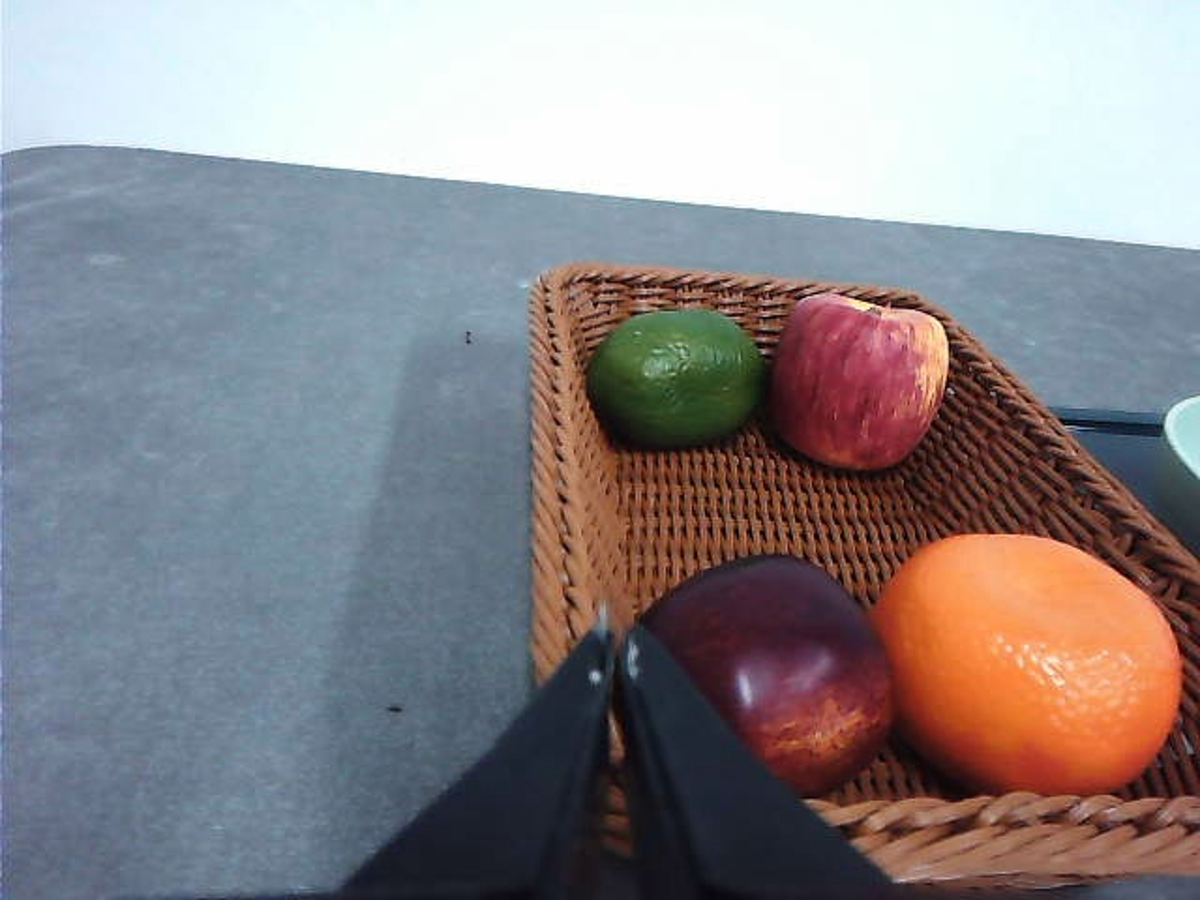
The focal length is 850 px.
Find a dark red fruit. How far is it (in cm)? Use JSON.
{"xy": [788, 664], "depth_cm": 19.5}
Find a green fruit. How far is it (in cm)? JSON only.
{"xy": [675, 375], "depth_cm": 33.9}
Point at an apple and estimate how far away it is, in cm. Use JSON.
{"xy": [857, 381], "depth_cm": 33.4}
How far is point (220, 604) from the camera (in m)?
0.28
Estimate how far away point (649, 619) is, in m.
0.22
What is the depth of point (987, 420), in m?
0.34
